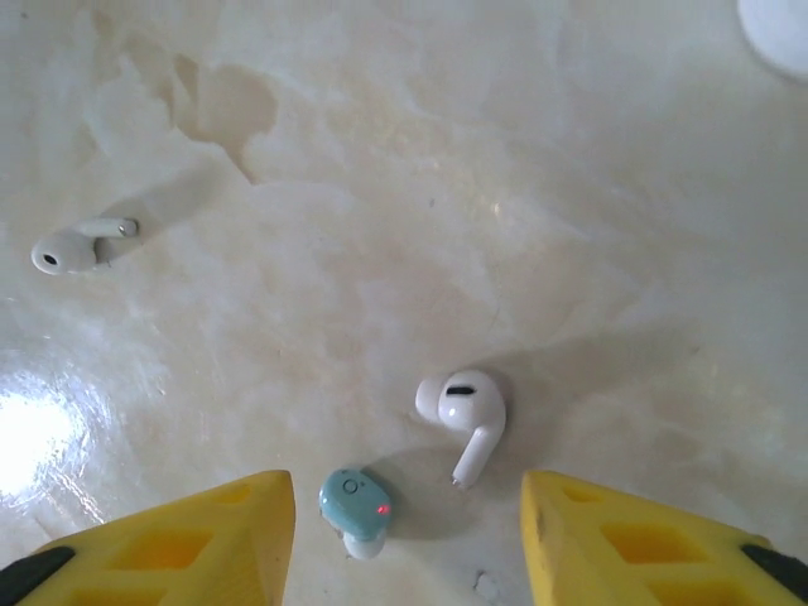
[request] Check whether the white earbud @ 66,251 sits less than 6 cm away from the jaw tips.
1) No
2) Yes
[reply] 1
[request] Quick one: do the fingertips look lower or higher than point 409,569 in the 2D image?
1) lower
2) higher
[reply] 2
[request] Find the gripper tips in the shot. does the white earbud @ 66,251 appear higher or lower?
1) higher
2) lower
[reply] 1
